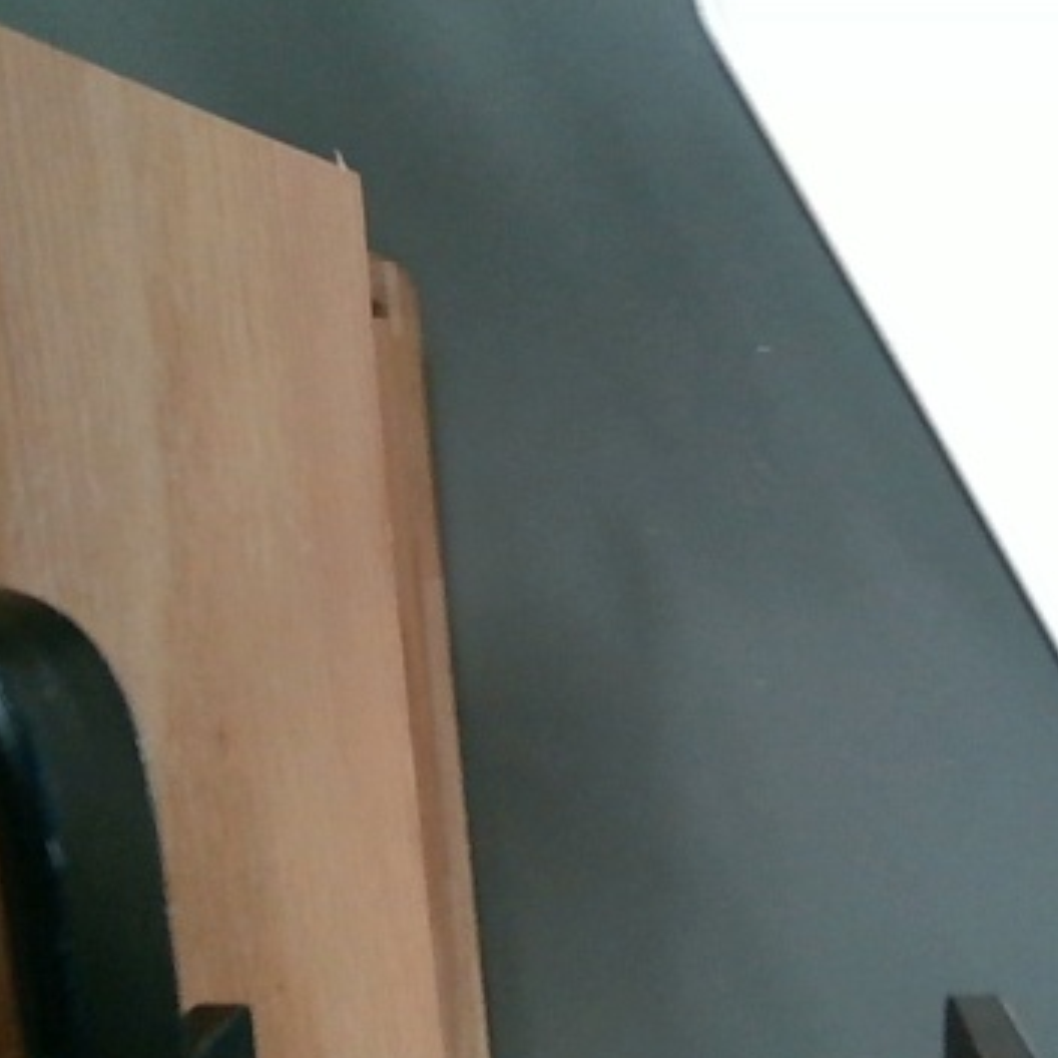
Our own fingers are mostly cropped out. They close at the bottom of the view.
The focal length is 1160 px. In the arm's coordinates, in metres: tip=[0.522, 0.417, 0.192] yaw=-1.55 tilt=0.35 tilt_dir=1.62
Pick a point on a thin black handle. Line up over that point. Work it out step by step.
Thin black handle: pixel (73, 798)
Going straight down, the gripper lands at: (875, 699)
Offset right in the image ≈ -0.019 m
Offset up in the image ≈ 0.047 m, ignoring height (the point only appears below the landing spot because of the viewpoint)
Image right, in the arm's axes = (cos(yaw), sin(yaw)) = (cos(-1.55), sin(-1.55)) = (0.021, -1.000)
Image up, in the arm's axes = (-sin(yaw), cos(yaw)) = (1.000, 0.021)
Move = offset right × image right + offset up × image up = -0.019 × (0.021, -1.000) + 0.047 × (1.000, 0.021) = (0.047, 0.020) m
New position = tip + move = (0.522, 0.417) + (0.047, 0.020) = (0.569, 0.437) m
Distance to move = √(0.047² + 0.020²) = 0.051 m
Lined up to begin with (within 0.02 m)? 0.051 ≥ 0.02, so no
